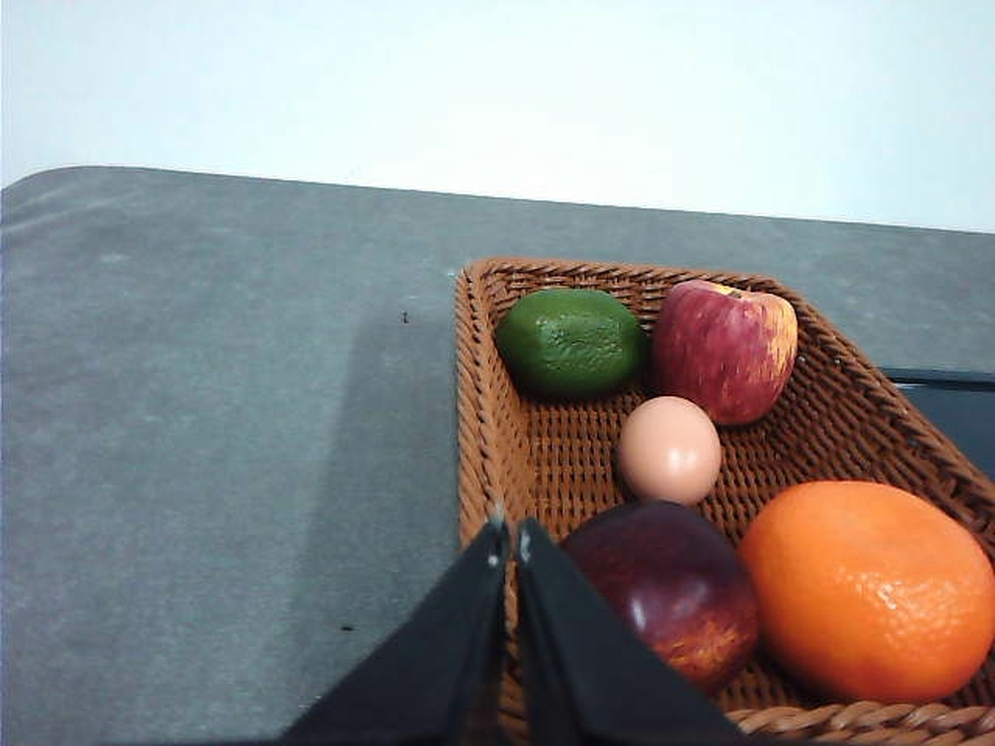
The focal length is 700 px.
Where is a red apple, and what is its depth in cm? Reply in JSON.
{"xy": [726, 350], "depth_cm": 33.6}
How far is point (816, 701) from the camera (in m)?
0.228
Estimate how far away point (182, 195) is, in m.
0.628
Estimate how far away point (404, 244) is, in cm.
58.2
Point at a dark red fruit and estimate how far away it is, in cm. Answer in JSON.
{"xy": [672, 583], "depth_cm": 19.7}
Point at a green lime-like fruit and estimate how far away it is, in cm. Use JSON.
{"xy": [571, 341], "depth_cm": 34.9}
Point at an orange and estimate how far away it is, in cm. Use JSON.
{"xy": [869, 588], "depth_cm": 20.7}
